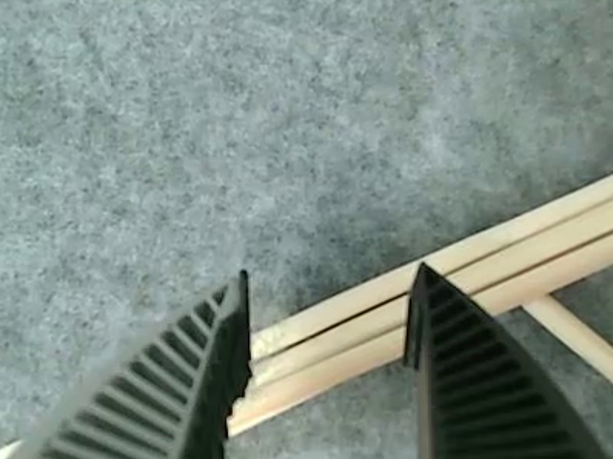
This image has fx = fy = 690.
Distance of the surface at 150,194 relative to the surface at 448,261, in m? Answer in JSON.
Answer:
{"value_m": 0.069}
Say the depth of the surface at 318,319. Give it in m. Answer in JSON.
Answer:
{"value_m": 0.152}
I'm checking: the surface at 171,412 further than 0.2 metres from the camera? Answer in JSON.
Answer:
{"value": false}
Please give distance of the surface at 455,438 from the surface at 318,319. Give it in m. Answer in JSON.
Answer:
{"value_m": 0.061}
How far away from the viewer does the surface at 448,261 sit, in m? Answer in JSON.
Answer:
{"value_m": 0.149}
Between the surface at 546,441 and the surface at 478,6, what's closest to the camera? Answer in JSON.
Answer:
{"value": "surface at 546,441"}
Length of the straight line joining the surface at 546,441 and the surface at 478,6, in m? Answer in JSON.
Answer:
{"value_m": 0.101}
